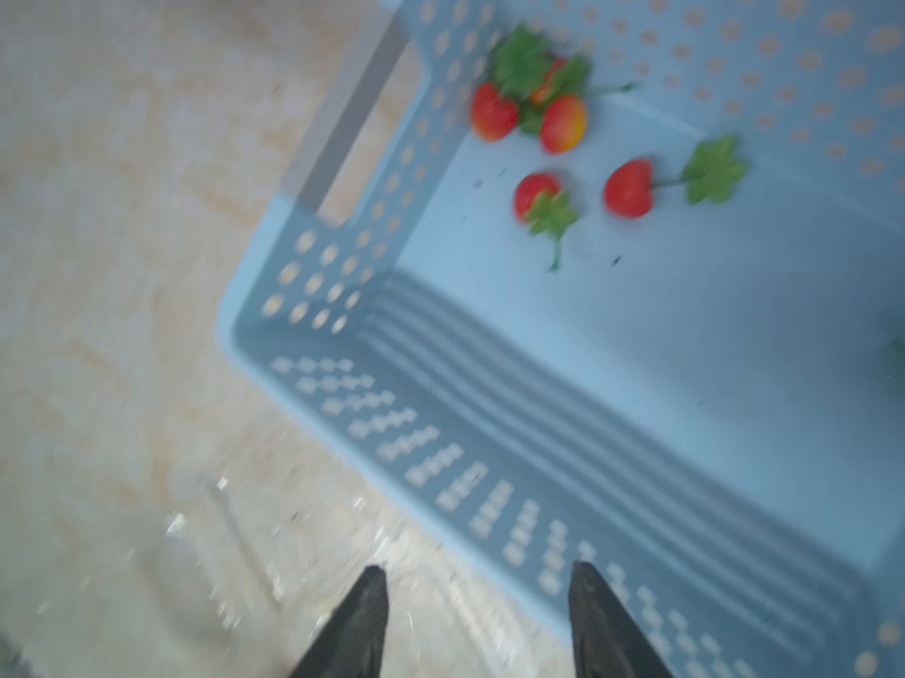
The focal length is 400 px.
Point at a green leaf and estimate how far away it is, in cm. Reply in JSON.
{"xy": [520, 56], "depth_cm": 19.3}
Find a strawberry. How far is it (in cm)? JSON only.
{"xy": [493, 111], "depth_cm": 20.5}
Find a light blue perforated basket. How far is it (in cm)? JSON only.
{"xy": [666, 410], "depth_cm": 19.2}
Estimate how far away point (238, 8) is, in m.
0.273
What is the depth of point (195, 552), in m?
0.253
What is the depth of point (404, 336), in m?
0.227
